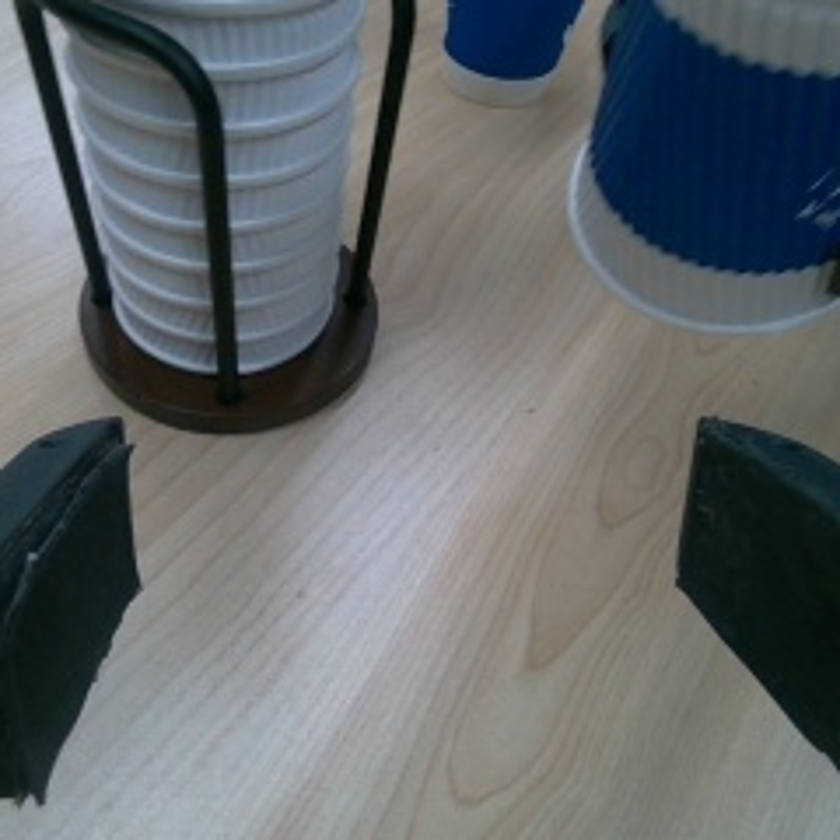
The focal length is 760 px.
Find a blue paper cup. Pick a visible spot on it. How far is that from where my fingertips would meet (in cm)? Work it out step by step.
Where the fingertips would meet: at (391, 470), depth ≈ 11.4 cm
Blue paper cup: at (502, 40), depth ≈ 37.0 cm
Forward = object depth - fingertip depth = 37.0 - 11.4 = 25.6 cm
Right of the fingertips ≈ 7.6 cm
Down from the fingertips ≈ -19.4 cm
Distance = sqrt(forward^2 + right^2 + down^2) = sqrt(25.6^2 + 7.6^2 + (-19.4)^2) = 33.0 cm
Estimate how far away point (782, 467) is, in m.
0.080
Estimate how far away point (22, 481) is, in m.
0.080
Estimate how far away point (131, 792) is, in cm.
18.7
